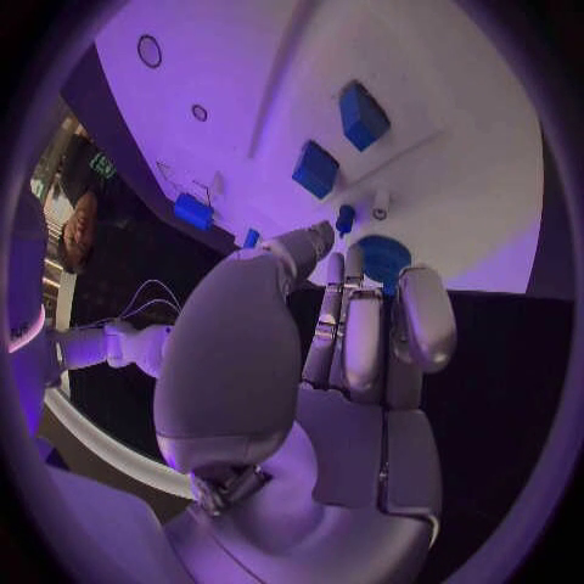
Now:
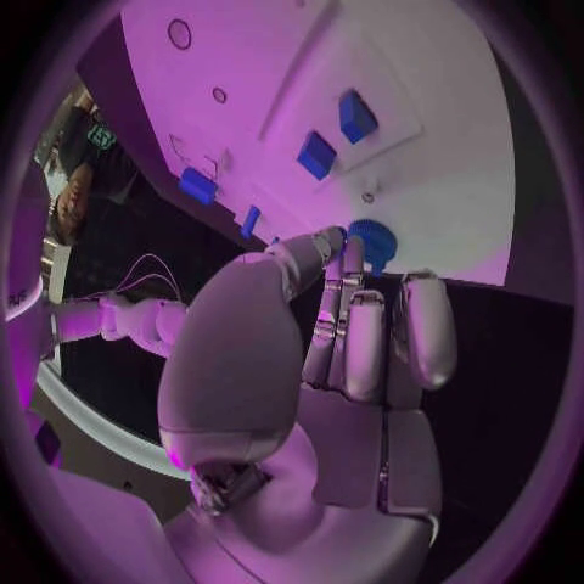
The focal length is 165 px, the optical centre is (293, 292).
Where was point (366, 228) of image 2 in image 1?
[376, 245]
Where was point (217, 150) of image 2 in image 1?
[206, 173]
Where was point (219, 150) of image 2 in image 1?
[209, 173]
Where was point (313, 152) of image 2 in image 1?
[311, 166]
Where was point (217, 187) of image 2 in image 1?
[213, 211]
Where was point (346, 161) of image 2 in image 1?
[351, 173]
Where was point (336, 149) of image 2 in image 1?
[338, 159]
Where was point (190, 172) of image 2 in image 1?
[184, 197]
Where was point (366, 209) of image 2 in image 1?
[376, 226]
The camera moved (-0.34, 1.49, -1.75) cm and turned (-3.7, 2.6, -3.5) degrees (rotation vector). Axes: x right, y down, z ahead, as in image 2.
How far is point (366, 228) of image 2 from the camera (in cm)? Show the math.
Match in image 1: (376, 245)
Lens distortion: too large to triangulate
Depth by eye ≈ 16.2 cm
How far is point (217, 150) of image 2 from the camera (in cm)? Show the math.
Match in image 1: (206, 173)
Lens distortion: too large to triangulate
Depth by eye ≈ 14.2 cm
